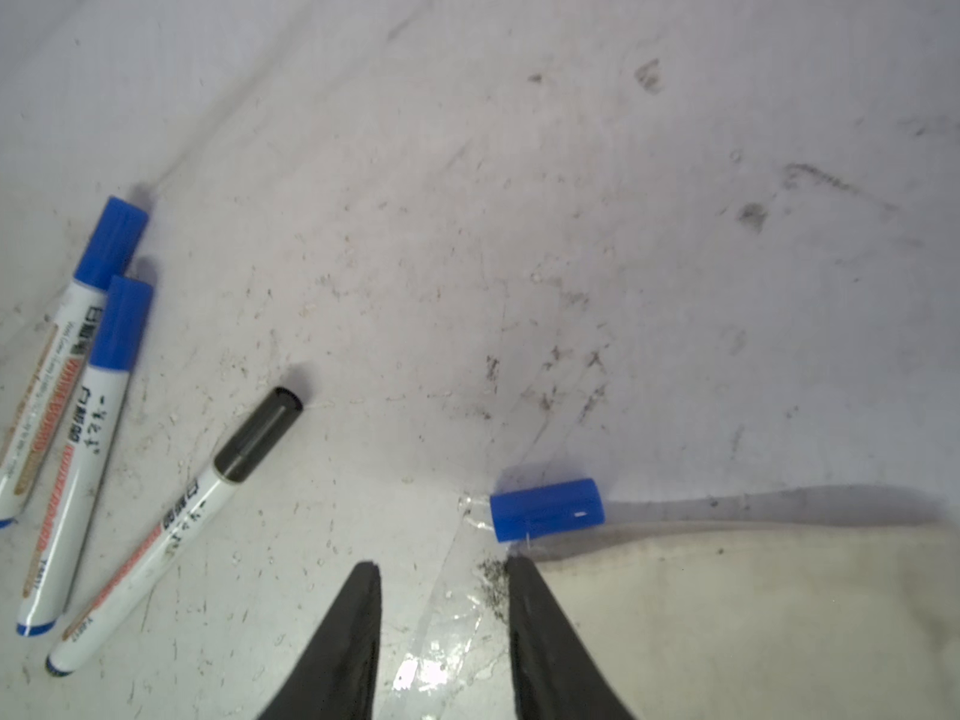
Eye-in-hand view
**Question:** Counting the short blue plastic cap at <548, 507> and the flat cream cloth glove, how many lie further right in the image than the flat cream cloth glove: none or one?
A. one
B. none
**Answer:** B

**Question:** If the arm slides the flat cream cloth glove to the right in the image, does that move it away from or toward the short blue plastic cap at <548, 507>?
A. away from
B. toward
**Answer:** A

